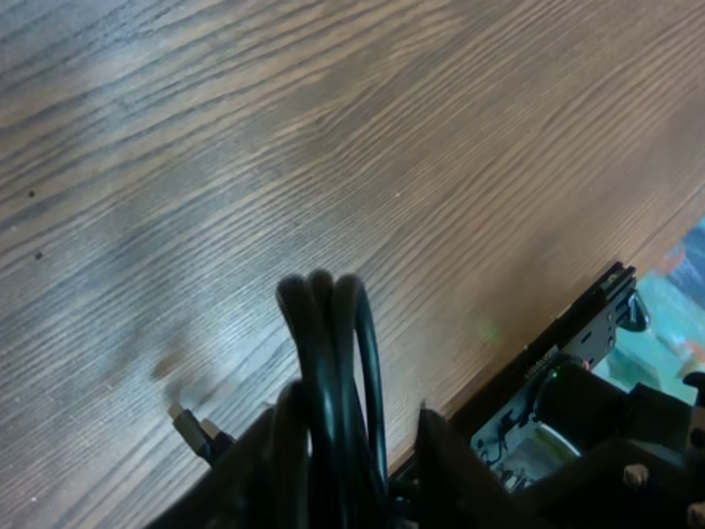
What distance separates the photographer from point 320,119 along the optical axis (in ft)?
0.844

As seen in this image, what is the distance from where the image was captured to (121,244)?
225mm

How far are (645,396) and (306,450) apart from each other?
35.8 centimetres

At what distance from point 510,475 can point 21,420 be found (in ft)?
1.304

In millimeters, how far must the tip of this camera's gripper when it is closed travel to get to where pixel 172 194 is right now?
174

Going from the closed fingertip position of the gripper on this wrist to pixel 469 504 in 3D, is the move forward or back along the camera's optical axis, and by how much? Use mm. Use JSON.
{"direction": "back", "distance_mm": 36}

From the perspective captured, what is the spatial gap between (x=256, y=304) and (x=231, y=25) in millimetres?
145

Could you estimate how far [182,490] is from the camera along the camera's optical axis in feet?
0.968

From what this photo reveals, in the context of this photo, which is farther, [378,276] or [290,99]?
[378,276]

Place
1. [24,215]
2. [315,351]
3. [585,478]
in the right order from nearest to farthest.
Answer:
[315,351] < [585,478] < [24,215]

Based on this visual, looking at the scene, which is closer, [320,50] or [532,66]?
[320,50]

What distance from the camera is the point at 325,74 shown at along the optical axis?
0.250m

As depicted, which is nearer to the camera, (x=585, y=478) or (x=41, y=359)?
(x=585, y=478)

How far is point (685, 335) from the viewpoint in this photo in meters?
1.057

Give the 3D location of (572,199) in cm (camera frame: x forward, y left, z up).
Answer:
(40.8, -18.9, 5.6)

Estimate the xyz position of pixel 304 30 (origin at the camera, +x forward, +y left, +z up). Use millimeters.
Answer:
(236, 24, 116)

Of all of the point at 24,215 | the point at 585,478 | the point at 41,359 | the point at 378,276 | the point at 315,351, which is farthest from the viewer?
the point at 378,276

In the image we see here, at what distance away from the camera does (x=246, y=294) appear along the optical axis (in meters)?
0.271

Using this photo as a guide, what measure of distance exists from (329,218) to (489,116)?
5.33 inches

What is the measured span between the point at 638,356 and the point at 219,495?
140.3 centimetres

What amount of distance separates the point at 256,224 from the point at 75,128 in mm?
94

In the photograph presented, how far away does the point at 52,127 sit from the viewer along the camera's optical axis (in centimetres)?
19.5

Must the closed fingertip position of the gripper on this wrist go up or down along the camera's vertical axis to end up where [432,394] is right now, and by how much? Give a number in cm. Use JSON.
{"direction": "down", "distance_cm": 7.5}

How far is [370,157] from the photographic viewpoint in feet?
0.930

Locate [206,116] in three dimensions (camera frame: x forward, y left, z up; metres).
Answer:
(0.226, 0.069, 0.070)

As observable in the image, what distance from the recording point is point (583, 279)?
1.529 feet

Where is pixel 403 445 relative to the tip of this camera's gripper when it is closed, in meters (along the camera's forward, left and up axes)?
(0.308, -0.043, -0.120)
